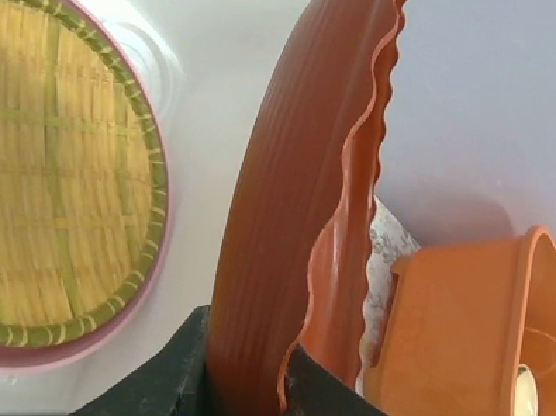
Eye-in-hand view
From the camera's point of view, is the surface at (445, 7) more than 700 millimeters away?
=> nope
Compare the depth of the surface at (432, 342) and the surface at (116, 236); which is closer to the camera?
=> the surface at (116, 236)
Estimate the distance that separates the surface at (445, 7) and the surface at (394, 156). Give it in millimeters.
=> around 208 millimeters
